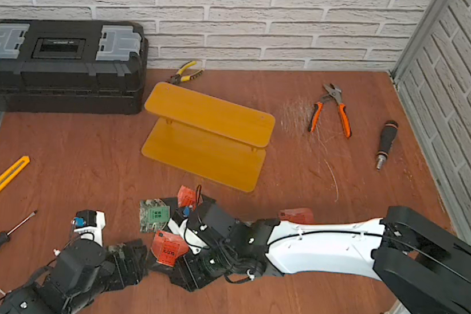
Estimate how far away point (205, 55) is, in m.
1.230
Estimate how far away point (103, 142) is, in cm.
106.9
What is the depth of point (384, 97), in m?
1.181
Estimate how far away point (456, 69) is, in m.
1.019
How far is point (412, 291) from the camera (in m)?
0.451
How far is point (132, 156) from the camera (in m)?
1.047
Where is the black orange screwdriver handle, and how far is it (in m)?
(389, 132), 1.078 m
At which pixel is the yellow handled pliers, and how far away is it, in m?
(178, 77), 1.212 m
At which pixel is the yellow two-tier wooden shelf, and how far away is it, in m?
(197, 133), 0.942 m
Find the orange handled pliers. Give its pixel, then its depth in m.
(332, 93), 1.167 m
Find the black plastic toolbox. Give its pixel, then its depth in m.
(39, 65), 1.007 m
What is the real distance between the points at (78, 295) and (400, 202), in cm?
75.3
